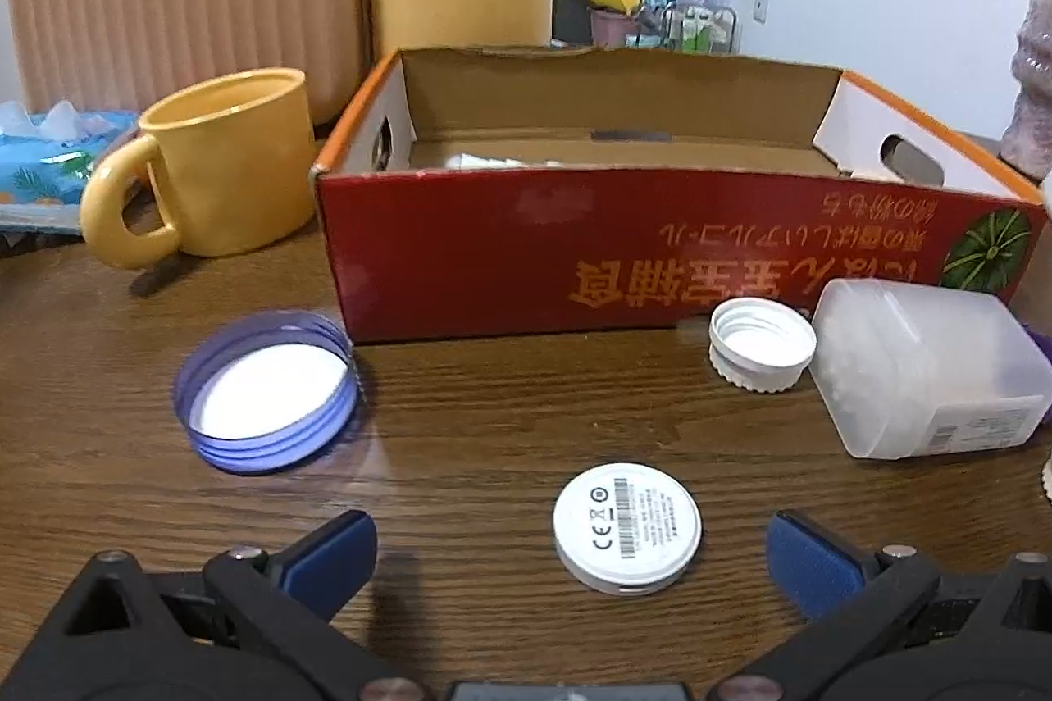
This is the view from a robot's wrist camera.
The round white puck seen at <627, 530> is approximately 40 mm in width.
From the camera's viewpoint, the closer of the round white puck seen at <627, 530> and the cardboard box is the round white puck.
